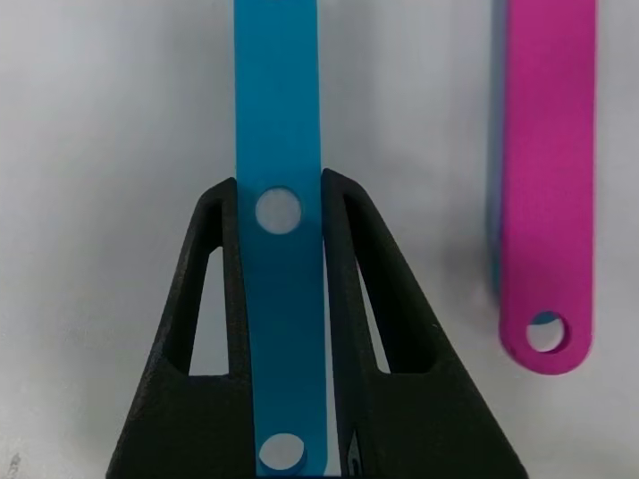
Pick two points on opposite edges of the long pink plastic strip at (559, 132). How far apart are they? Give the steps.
Real size ≈ 2.1 cm
Endpoints: (503, 132), (593, 133)
Apparent size = sqrt((593 - 503)^2 + (133 - 132)^2) = 90 px
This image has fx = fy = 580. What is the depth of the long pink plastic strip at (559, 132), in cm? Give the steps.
Depth = focal length * real size / apparent size = 580 * 2.1 / 90 = 13.5 cm
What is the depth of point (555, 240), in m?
0.13
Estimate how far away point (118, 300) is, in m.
0.14
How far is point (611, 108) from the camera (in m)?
0.15
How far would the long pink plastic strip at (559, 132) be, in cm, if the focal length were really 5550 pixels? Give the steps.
Depth = focal length * real size / apparent size = 5550 * 2.1 / 90 = 129.5 cm
